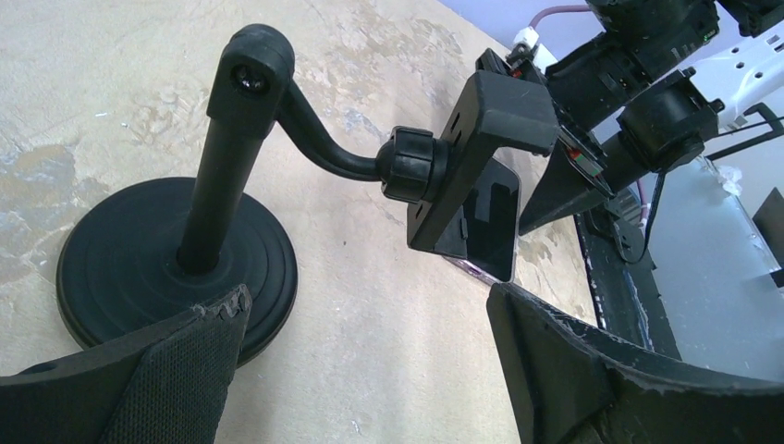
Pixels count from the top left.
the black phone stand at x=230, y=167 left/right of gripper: Left.
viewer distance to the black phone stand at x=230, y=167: 0.14 m.
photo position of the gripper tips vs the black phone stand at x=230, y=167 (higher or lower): Lower.
